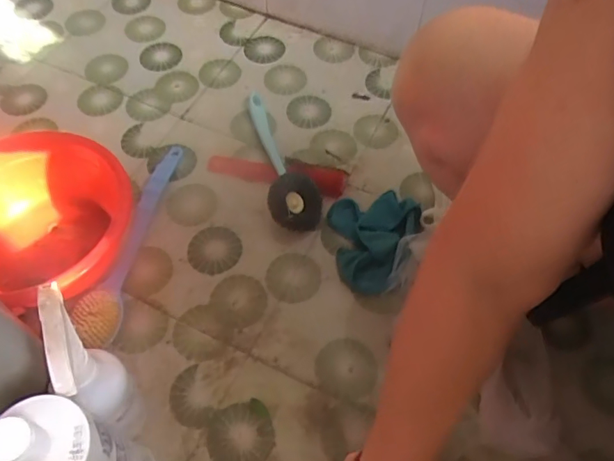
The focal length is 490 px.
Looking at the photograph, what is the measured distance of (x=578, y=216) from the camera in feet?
0.887

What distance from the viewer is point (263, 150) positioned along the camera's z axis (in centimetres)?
76.9

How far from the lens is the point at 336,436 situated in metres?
0.560

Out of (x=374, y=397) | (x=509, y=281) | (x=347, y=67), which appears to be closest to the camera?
(x=509, y=281)

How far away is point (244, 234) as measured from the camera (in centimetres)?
70.5

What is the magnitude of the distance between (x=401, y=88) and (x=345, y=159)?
361mm

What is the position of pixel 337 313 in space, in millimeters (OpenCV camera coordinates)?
(40, 108, 638)

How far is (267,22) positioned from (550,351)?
2.451 feet

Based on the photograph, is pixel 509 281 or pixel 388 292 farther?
pixel 388 292

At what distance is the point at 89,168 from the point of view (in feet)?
2.202

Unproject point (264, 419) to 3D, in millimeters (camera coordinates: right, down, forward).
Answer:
(-50, 220, 573)

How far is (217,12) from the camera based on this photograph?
100.4 cm

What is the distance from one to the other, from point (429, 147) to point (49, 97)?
2.263 feet

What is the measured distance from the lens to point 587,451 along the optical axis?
570 mm

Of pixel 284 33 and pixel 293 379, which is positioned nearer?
pixel 293 379

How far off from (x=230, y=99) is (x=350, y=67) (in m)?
0.221

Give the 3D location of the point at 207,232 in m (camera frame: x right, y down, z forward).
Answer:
(-0.142, 0.003, 0.704)

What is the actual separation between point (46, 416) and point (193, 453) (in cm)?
23.6

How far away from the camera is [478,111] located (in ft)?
1.432

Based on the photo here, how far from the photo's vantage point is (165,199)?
0.730 m

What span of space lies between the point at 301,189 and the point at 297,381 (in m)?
0.264

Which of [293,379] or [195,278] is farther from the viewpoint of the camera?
[195,278]

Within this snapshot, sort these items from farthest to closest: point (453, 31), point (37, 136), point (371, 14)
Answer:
point (371, 14) → point (37, 136) → point (453, 31)
